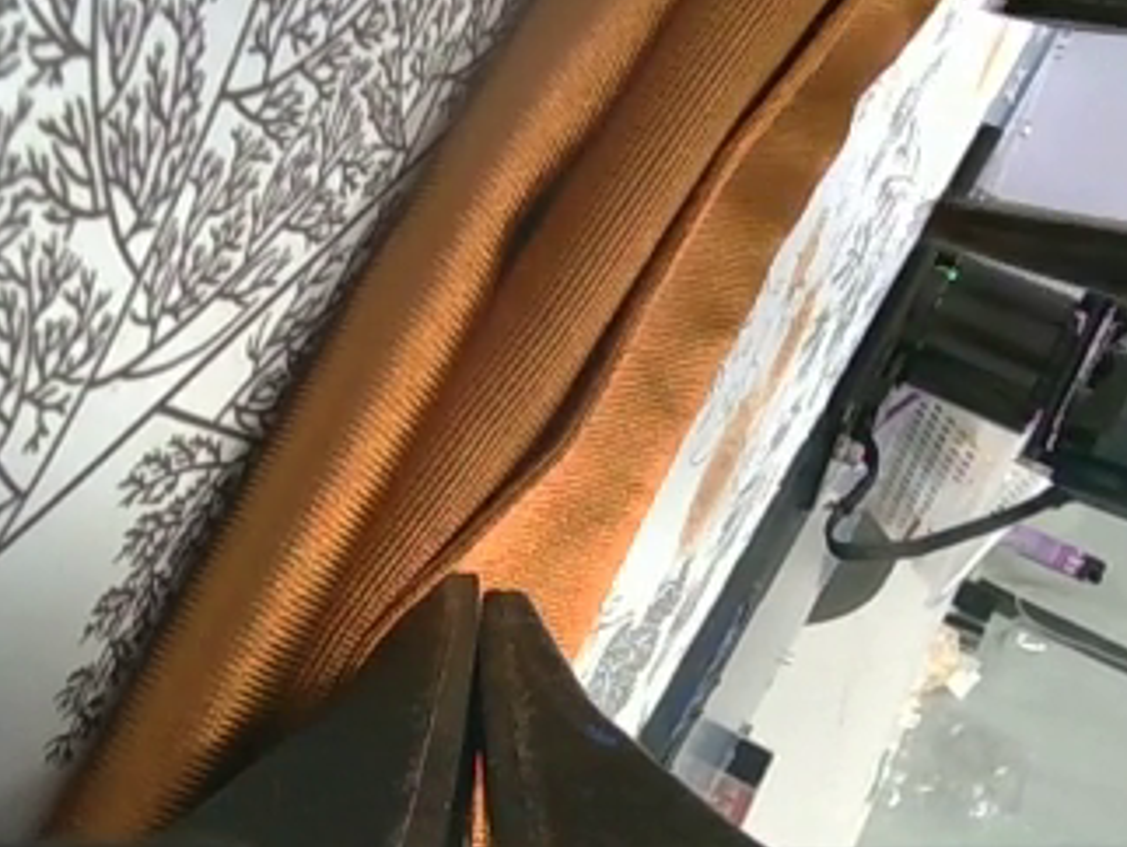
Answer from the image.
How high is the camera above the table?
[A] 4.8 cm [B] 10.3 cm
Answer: [A]
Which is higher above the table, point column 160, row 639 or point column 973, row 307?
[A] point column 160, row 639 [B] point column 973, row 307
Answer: [B]
